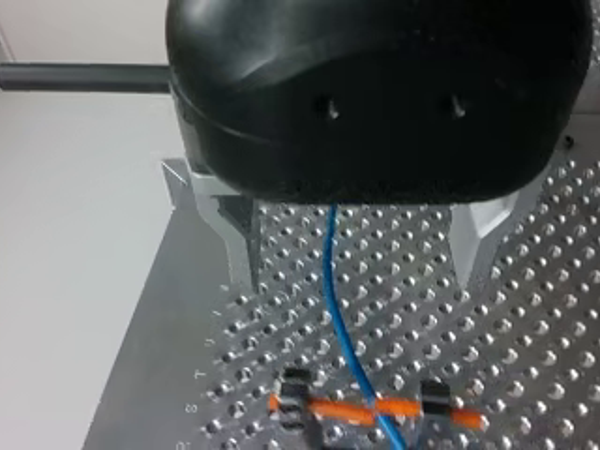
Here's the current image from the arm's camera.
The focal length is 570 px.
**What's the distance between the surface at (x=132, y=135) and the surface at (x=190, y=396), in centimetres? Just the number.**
144.9

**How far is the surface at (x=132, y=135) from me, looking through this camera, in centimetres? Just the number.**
163.9

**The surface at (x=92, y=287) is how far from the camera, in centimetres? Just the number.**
125.8

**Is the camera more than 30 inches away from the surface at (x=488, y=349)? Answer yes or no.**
No

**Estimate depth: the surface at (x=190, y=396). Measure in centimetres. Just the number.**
29.5

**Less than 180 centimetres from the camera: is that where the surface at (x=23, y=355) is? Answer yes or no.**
Yes

